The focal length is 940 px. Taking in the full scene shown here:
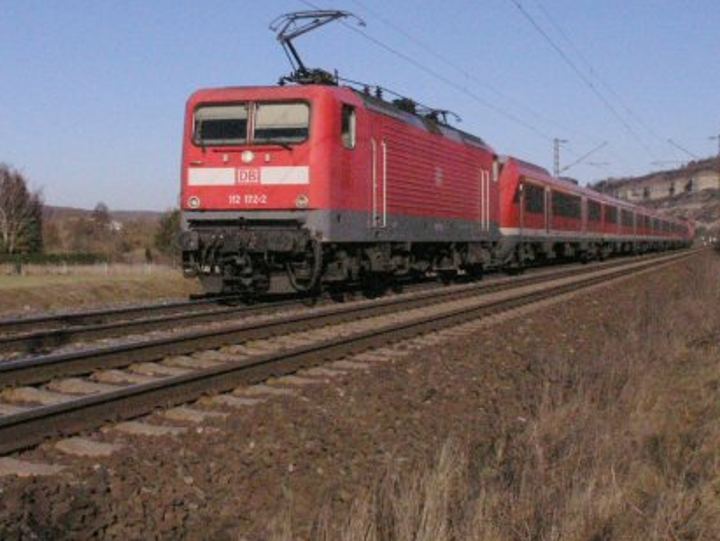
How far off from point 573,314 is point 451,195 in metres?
5.57

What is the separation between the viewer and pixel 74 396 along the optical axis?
7.78m

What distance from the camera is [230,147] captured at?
1498 centimetres

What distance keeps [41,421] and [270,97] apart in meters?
9.38

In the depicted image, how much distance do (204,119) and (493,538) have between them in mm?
11758

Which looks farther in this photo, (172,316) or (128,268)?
(128,268)

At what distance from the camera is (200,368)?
9.18 metres

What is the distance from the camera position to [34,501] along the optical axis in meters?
4.78

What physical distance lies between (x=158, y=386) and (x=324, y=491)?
7.76ft

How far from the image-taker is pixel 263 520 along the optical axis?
488cm

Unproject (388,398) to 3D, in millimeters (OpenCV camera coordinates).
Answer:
(249, 1070, 8055)

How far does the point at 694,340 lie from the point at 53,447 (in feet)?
30.3

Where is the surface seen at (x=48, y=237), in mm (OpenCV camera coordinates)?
(-22956, -2639, 72567)

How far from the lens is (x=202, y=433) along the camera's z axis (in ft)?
21.2

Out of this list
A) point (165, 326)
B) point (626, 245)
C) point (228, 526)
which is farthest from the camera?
point (626, 245)

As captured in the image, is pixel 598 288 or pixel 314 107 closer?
pixel 314 107

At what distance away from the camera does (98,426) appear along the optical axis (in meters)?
6.68

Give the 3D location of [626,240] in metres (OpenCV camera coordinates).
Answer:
(14.63, -1.60, 50.31)

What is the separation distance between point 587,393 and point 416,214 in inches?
418

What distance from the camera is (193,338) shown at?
401 inches

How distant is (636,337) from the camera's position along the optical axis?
12.1 metres

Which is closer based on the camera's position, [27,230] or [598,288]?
[598,288]

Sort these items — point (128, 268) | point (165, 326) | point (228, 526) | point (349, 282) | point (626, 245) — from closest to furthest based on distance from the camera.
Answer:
point (228, 526) < point (165, 326) < point (349, 282) < point (128, 268) < point (626, 245)
